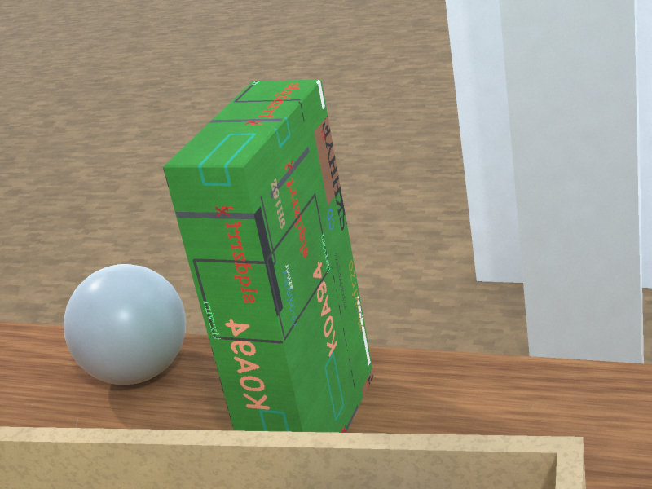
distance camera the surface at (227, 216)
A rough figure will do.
It's about 0.40m away.

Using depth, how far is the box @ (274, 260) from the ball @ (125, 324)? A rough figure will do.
0.15m or so.

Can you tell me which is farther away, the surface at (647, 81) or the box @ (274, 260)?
I think the surface at (647, 81).

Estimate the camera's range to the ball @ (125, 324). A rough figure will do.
0.53m, roughly.

